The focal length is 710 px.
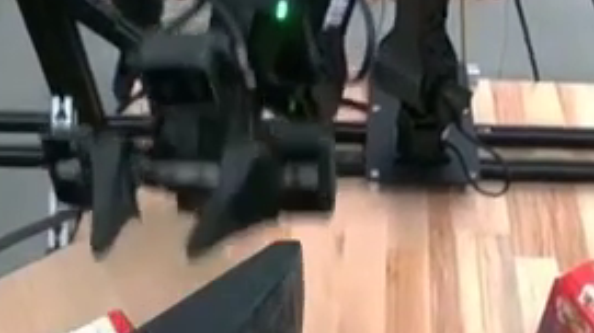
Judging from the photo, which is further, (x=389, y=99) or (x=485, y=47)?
(x=485, y=47)

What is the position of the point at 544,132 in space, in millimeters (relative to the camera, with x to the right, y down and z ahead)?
(293, -40, 813)

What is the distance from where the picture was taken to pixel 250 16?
49.0 centimetres

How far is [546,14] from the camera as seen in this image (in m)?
2.48

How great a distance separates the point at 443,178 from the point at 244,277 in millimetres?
702

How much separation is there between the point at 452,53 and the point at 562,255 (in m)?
0.24

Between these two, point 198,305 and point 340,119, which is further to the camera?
point 340,119

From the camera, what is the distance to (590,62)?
2.27m

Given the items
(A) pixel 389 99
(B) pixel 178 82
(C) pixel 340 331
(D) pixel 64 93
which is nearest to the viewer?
(B) pixel 178 82

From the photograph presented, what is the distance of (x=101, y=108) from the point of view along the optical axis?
0.78m

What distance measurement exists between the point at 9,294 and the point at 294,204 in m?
0.22

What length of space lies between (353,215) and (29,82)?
179.9 cm

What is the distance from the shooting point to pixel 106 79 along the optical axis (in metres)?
0.82

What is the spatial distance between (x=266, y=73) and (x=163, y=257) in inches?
6.37

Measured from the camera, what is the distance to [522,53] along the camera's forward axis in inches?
89.80

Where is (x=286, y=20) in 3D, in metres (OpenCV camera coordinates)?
(-0.006, -0.100, 0.494)

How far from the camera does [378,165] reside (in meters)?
0.79

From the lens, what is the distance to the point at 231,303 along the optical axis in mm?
83

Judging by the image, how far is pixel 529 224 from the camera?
0.74 meters

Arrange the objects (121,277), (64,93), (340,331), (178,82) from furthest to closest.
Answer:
(64,93)
(340,331)
(121,277)
(178,82)

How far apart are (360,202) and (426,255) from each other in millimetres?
98

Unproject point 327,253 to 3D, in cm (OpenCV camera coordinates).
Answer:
(3.3, 8.8, 73.4)

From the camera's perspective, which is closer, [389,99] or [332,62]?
[332,62]
